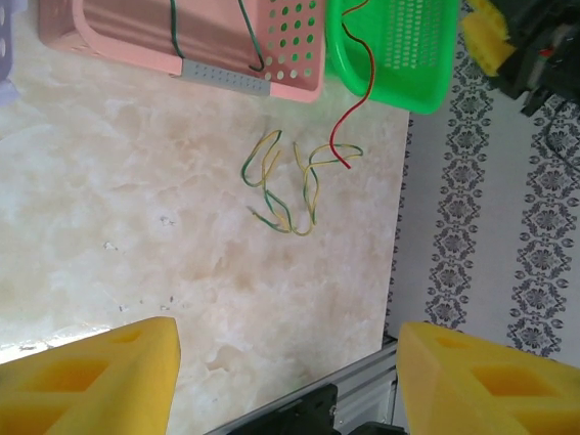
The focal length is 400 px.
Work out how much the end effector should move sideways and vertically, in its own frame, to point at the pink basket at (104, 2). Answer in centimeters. 13.3 centimeters to the left and 6.9 centimeters up.
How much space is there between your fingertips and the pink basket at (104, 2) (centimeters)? Around 28.9 centimeters.
